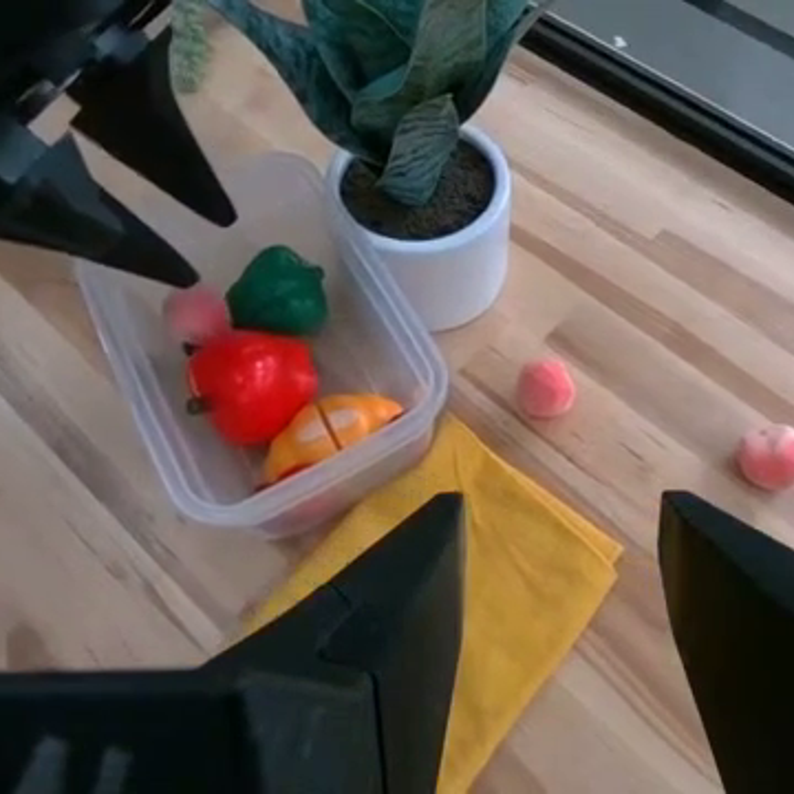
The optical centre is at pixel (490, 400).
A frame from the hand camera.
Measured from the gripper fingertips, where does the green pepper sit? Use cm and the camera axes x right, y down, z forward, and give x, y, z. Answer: (-13.0, -7.1, 26.5)
